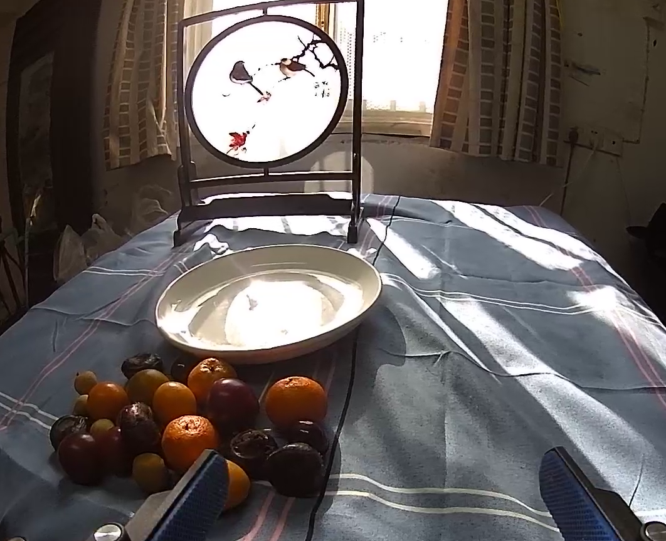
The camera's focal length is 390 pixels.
Give me the depth of pixel <470, 61>. Give it in centimeters. A rough figure will do. Reply in plain English. The distance between the lens and pixel <470, 61> is 101 centimetres.
Which is further off, pixel <448, 257> or pixel <237, 285>? Reply in plain English. Comparing pixel <448, 257> with pixel <237, 285>, the object at greater depth is pixel <448, 257>.
For this image, determine the depth of pixel <123, 448>. Give it in centimeters. A rough figure will do. Reply in plain English. Pixel <123, 448> appears at a camera distance of 23 centimetres.
Depth to pixel <427, 501>, please. Give it in centimeters. A rough figure will do. Reply in plain English. The picture puts pixel <427, 501> at a depth of 20 centimetres.
